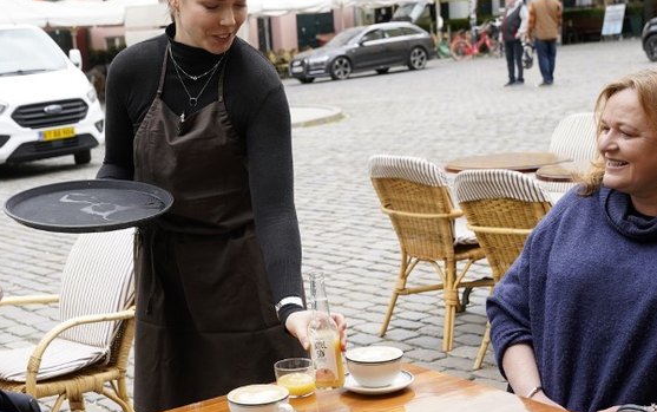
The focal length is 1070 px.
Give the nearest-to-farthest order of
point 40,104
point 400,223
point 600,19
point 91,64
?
point 400,223 → point 40,104 → point 91,64 → point 600,19

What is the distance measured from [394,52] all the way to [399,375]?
29.1 metres

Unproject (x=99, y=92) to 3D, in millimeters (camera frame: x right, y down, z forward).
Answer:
(-6138, -3044, 28443)

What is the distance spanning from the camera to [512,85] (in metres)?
22.4

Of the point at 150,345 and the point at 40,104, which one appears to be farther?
the point at 40,104

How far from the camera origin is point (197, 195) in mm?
2949

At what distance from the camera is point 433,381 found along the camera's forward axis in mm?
2796

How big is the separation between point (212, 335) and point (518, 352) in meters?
0.86

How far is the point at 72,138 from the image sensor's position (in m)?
13.9

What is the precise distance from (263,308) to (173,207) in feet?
1.27

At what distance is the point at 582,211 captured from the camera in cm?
298

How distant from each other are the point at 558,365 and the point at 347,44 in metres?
28.2

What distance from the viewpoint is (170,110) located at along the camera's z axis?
2.96 metres

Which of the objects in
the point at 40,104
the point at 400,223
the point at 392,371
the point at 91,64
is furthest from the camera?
the point at 91,64

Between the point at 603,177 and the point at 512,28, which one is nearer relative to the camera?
the point at 603,177

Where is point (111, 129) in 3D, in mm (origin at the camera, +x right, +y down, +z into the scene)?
(-631, -224, 3080)

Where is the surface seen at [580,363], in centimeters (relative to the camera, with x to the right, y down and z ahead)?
(67, 42, 287)

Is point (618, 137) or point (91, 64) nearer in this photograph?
point (618, 137)

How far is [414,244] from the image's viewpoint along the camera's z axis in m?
6.10

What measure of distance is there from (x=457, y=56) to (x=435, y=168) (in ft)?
105

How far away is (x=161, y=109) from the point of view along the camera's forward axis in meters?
2.95

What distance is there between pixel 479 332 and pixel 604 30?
34.6 m

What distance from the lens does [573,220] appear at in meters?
2.98
